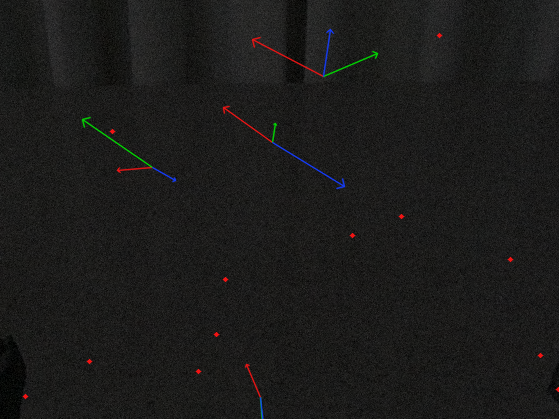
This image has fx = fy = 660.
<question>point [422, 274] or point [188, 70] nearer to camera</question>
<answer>point [422, 274]</answer>
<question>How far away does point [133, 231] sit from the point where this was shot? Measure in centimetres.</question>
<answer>~42.8 cm</answer>
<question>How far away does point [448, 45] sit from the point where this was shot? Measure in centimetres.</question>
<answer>~69.3 cm</answer>
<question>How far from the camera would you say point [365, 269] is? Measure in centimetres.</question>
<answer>~40.3 cm</answer>
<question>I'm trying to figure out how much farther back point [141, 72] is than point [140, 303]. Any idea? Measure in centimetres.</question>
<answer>~32.2 cm</answer>
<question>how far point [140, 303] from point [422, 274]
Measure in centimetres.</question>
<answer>~16.6 cm</answer>
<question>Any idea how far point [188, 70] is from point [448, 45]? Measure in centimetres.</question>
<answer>~27.2 cm</answer>
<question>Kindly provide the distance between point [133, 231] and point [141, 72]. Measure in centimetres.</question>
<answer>~30.6 cm</answer>
